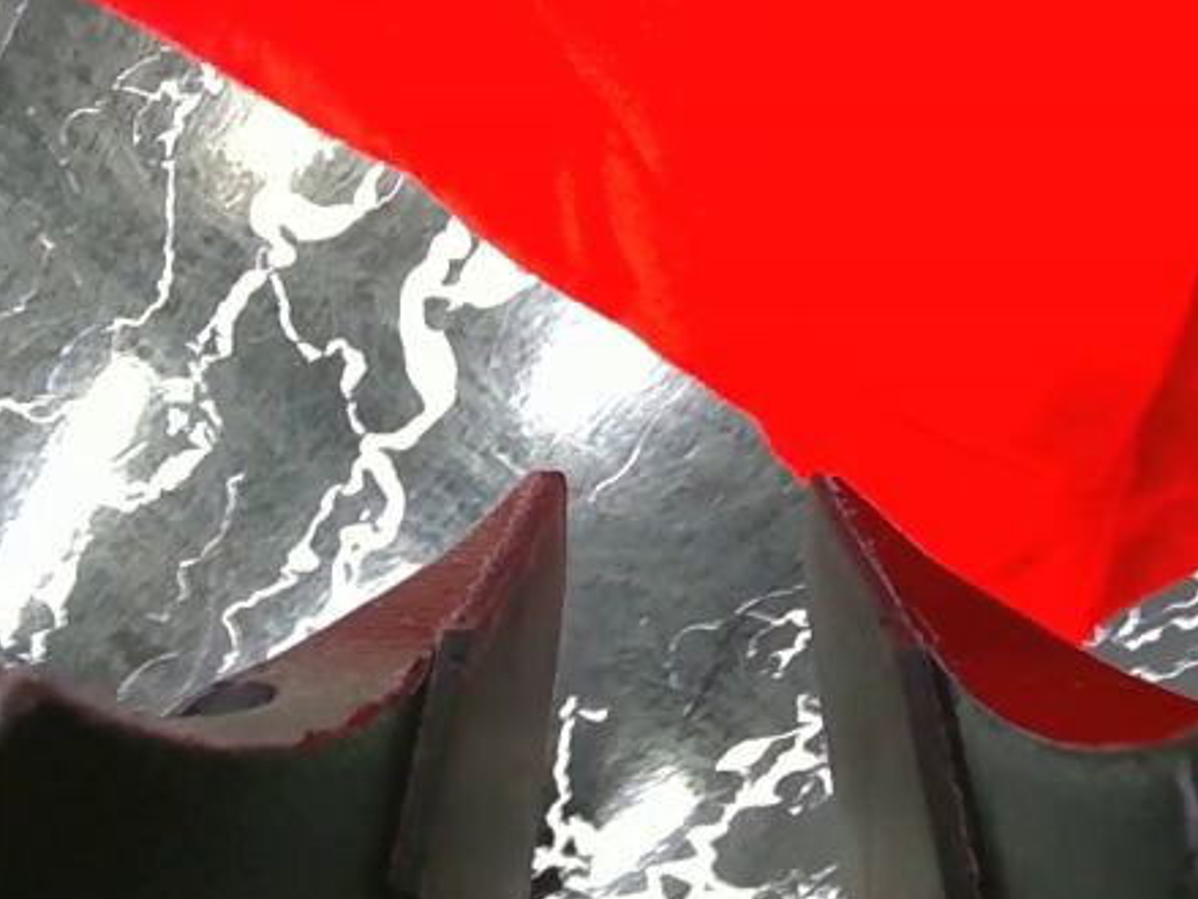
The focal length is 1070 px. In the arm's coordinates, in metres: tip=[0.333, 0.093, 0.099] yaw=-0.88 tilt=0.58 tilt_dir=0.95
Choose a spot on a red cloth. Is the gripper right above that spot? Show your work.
Red cloth: at (1019, 80)
Spot straight below the gripper: (743, 344)
Gap right in the picture ≈ 0.051 m
Gap up in the picture ≈ 0.052 m
Picture right, in the arm's axes = (cos(yaw), sin(yaw)) = (cos(-0.88), sin(-0.88)) = (0.637, -0.771)
Picture up, in the arm's axes = (-sin(yaw), cos(yaw)) = (0.771, 0.637)
Move = gap right × picture right + gap up × picture up = 0.051 × (0.637, -0.771) + 0.052 × (0.771, 0.637) = (0.073, -0.006) m
Goal = tip + move = (0.333, 0.093) + (0.073, -0.006) = (0.406, 0.087) m
Length of the move = √(0.073² + (-0.006)²) = 0.073 m
Lined up (within 0.02 m)? 0.073 ≥ 0.02, so no
